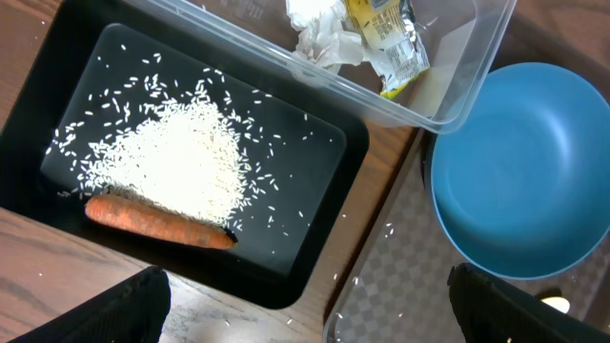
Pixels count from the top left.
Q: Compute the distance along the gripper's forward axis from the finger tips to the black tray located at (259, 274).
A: Approximately 157 mm
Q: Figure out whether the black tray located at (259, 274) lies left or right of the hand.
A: Left
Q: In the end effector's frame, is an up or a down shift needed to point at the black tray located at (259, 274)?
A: Down
